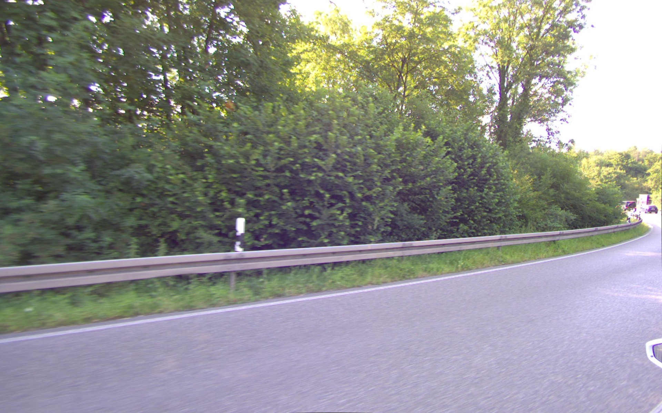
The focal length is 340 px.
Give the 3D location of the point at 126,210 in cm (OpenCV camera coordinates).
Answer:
(-420, 3, 689)

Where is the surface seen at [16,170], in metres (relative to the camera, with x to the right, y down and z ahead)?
(-5.32, -0.63, 5.70)

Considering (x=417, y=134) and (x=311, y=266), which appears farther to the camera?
(x=417, y=134)

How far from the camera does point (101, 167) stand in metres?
7.08

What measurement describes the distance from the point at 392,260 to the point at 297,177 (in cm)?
280

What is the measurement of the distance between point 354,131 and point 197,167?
4279 mm

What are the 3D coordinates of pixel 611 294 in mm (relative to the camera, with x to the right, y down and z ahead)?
(4864, 1439, 5930)

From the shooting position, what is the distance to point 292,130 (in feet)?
28.7

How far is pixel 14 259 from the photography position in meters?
5.15

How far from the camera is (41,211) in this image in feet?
19.1

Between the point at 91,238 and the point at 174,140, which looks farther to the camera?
the point at 174,140

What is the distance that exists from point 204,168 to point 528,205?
1593cm

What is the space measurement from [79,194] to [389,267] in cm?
590

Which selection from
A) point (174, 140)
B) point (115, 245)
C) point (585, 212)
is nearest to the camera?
point (115, 245)

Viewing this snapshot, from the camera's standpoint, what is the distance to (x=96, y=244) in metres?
6.35

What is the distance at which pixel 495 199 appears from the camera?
12.8 metres

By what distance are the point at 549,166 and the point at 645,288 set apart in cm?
1444

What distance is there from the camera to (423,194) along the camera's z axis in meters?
10.7

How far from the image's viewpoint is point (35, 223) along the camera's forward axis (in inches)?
208

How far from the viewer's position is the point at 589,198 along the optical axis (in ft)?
60.5

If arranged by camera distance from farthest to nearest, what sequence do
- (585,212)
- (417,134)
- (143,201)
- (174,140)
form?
1. (585,212)
2. (417,134)
3. (174,140)
4. (143,201)

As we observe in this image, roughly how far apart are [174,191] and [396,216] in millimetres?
5930

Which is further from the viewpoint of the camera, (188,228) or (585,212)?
(585,212)
